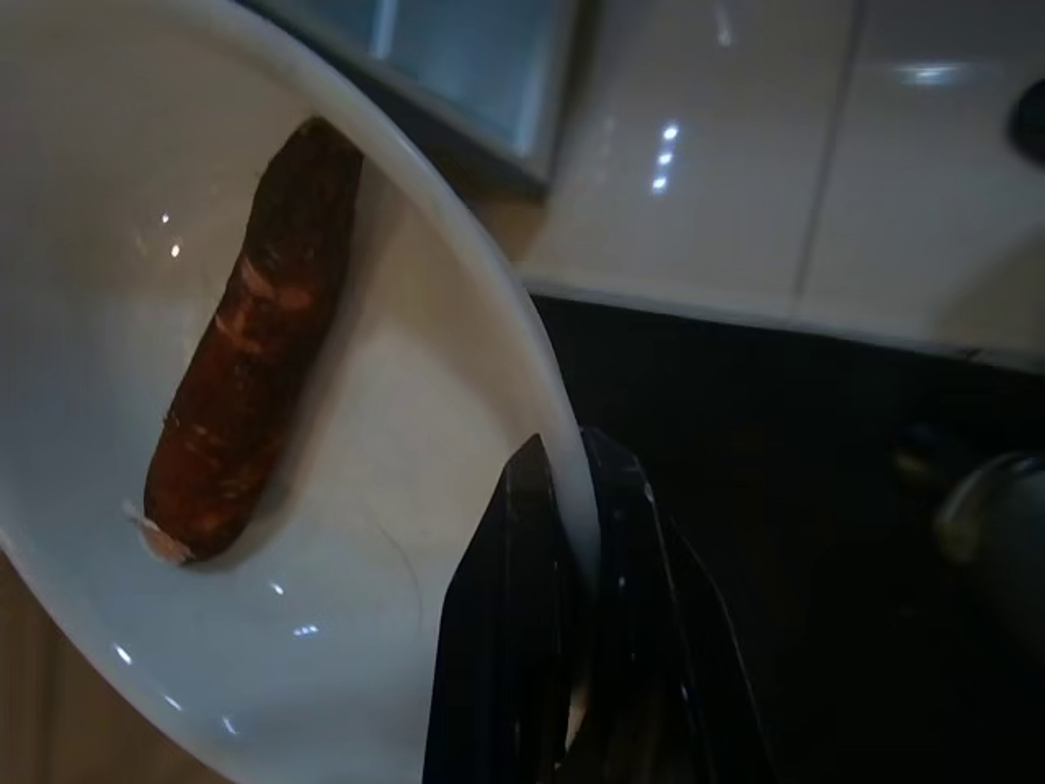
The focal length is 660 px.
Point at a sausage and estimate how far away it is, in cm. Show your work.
Pixel: (231, 417)
Opposite edges: (209, 325), (310, 365)
Apparent size = √((310 - 209)² + (365 - 325)²) = 109 px
Actual size ≈ 2.0 cm
Distance = focal length · actual size / apparent size = 660 · 2.0 / 109 = 12.1 cm
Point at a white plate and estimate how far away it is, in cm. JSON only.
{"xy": [281, 657], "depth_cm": 14.8}
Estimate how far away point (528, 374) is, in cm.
7.7
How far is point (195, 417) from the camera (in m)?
0.132
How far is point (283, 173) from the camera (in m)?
0.106
